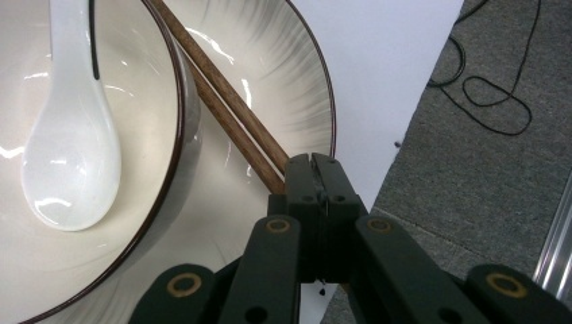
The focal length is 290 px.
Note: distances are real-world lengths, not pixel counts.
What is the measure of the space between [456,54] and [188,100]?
95.9 cm

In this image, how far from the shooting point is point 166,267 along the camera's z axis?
13.7 cm

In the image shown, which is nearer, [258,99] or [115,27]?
[115,27]

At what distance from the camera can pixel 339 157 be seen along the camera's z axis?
0.514 feet

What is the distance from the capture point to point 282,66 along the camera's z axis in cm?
14.5

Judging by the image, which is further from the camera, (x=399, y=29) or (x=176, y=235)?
(x=399, y=29)

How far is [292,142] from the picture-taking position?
14.3 cm

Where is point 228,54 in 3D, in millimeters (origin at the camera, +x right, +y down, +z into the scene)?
(-29, -56, 151)

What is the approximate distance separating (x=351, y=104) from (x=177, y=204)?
107 mm

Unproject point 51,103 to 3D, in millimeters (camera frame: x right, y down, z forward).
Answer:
(-89, -23, 111)

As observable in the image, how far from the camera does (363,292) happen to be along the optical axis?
72 millimetres

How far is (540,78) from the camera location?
2.723ft

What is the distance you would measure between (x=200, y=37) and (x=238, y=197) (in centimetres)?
8.6

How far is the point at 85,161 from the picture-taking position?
0.120 m

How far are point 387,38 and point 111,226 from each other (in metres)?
0.172

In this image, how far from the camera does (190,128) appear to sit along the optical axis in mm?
87

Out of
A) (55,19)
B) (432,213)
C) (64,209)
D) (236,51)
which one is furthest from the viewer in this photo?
(432,213)

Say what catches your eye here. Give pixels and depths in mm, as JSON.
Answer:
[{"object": "white plate", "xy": [297, 81], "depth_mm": 140}]
